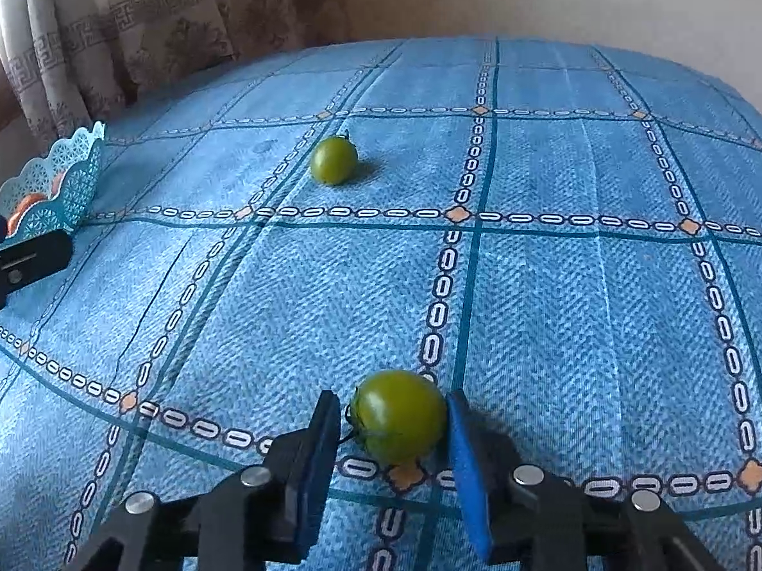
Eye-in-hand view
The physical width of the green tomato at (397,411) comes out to 2.7 centimeters.
